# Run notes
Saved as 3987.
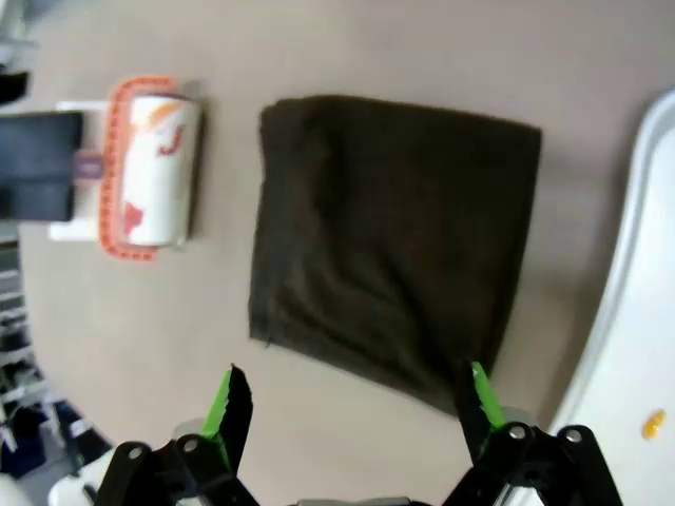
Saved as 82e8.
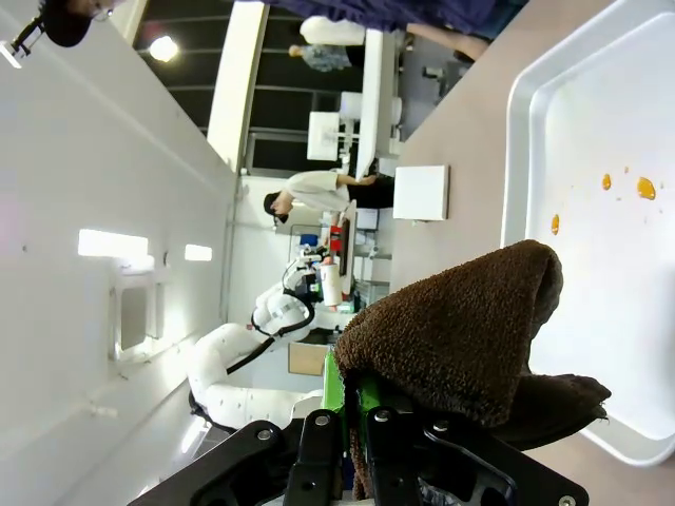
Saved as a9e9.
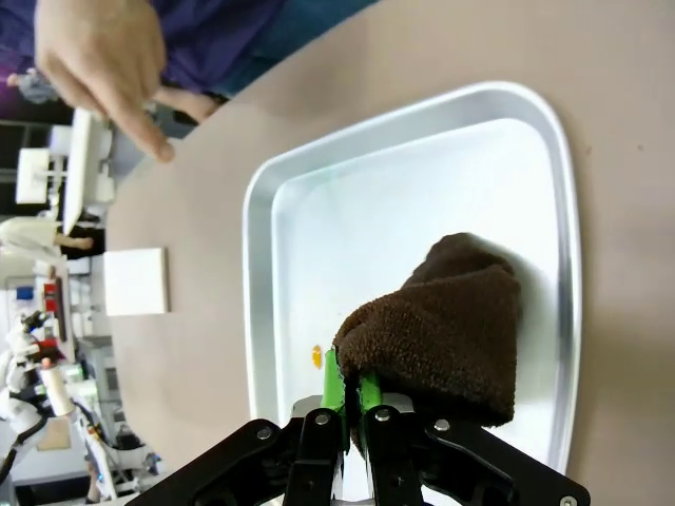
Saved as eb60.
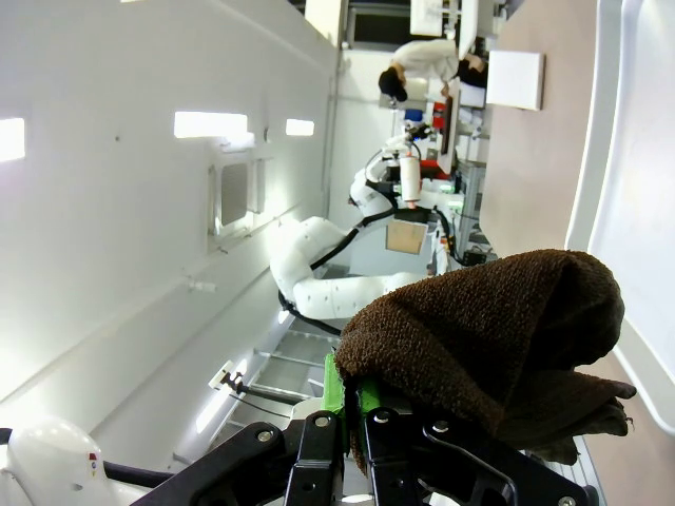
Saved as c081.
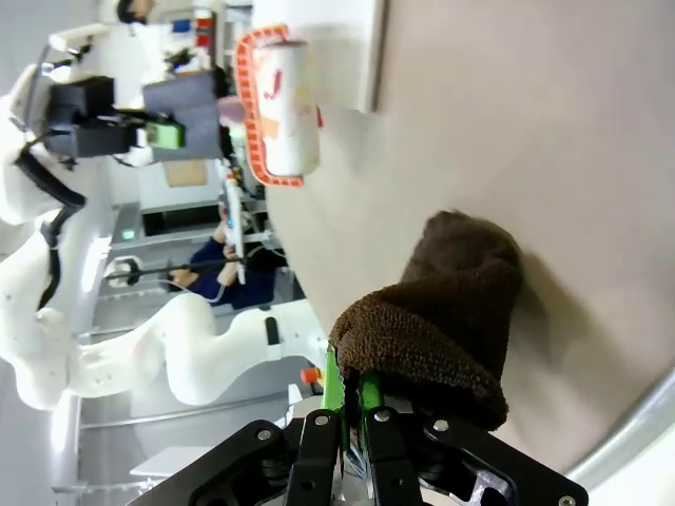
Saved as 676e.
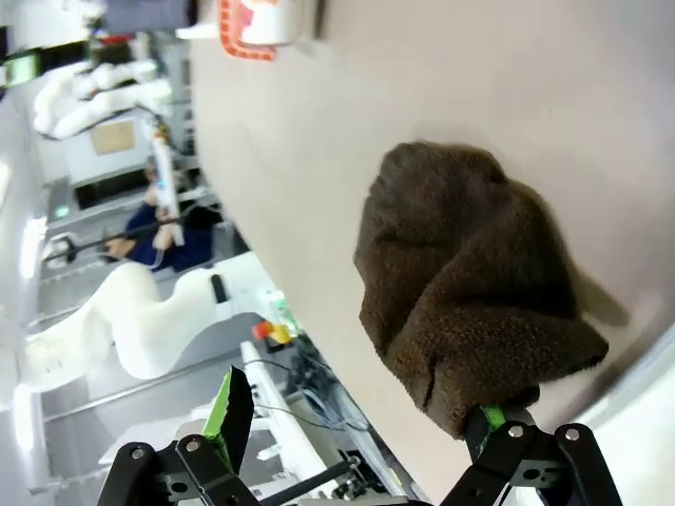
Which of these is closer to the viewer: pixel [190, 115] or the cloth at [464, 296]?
cloth at [464, 296]

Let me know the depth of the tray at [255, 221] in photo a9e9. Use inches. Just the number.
14.8

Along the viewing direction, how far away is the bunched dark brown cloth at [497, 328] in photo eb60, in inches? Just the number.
4.4

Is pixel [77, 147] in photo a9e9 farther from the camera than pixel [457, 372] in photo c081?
yes

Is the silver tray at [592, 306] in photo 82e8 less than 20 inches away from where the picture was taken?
yes

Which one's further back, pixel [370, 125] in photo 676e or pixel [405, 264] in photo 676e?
pixel [370, 125] in photo 676e

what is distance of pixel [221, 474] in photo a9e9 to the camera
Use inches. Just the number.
3.1

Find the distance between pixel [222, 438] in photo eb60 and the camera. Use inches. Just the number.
125.4

